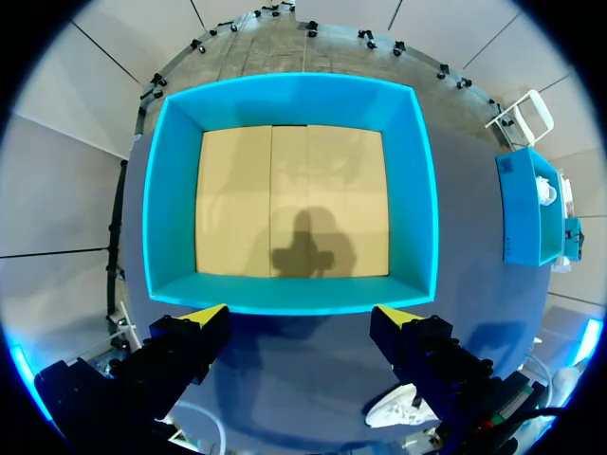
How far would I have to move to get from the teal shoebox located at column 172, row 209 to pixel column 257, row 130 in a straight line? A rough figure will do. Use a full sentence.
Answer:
Between the teal shoebox located at column 172, row 209 and pixel column 257, row 130, the distance is 0.21 meters.
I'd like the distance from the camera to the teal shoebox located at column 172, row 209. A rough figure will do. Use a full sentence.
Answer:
Looking through the camera, the teal shoebox located at column 172, row 209 is about 0.26 meters away.
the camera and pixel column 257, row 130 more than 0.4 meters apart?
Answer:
no
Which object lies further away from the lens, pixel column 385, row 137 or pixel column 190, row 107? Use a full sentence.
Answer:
Of pixel column 385, row 137 and pixel column 190, row 107, the more distant from the viewpoint is pixel column 385, row 137.
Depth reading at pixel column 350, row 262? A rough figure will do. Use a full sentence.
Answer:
Relative to the camera, pixel column 350, row 262 sits at a depth of 0.34 meters.
